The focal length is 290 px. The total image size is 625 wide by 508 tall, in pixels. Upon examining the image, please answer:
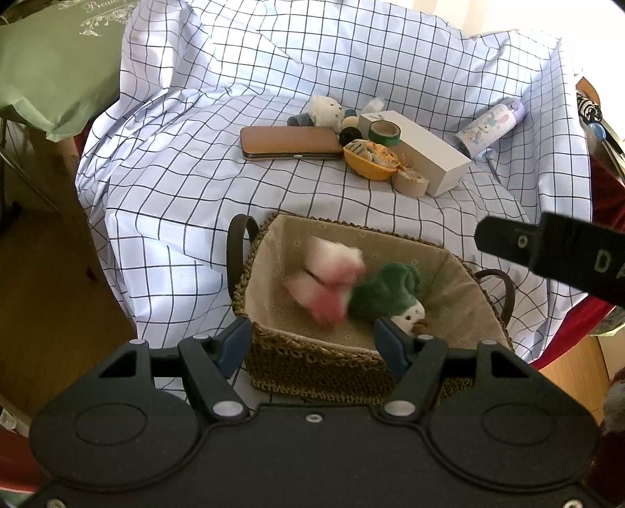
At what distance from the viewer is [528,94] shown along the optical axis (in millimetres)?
460

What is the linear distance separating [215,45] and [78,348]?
936mm

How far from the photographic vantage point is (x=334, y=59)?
52.0 centimetres

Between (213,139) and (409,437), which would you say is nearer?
(409,437)

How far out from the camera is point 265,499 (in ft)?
0.12

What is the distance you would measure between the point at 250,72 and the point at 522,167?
1.942 feet

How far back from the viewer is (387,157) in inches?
14.66

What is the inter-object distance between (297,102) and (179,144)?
282 mm

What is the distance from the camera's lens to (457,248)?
34.7 cm

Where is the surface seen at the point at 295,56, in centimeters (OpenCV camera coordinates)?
(-4.3, -41.6, 50.9)

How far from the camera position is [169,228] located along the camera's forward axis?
30.3cm

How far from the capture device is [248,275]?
212 millimetres

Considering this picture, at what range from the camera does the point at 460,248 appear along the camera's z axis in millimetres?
348

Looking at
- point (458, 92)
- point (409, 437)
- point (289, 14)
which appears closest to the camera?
point (409, 437)

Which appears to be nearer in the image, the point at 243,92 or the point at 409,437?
the point at 409,437

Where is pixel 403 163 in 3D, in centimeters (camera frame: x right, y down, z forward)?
(13.1, -13.6, 40.7)

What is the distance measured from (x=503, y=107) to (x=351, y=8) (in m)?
0.38

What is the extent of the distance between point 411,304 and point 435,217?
0.441ft

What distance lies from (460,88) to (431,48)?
0.358ft

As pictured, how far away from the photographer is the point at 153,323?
1.143 feet

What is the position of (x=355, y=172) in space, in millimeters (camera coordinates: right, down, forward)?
(57, -118, 408)

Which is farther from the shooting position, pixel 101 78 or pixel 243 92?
pixel 243 92

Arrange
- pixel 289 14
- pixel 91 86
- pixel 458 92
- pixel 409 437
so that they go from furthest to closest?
1. pixel 458 92
2. pixel 289 14
3. pixel 91 86
4. pixel 409 437
